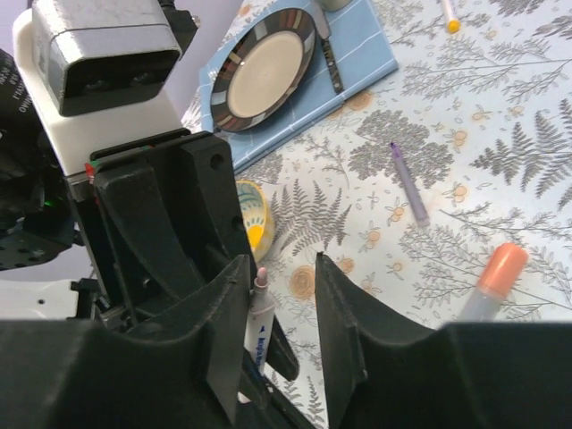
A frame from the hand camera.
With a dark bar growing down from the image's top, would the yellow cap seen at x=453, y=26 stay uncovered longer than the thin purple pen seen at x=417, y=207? no
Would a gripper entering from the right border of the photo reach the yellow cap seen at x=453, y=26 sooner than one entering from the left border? yes
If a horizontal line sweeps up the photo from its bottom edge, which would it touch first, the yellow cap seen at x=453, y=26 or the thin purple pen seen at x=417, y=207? the thin purple pen
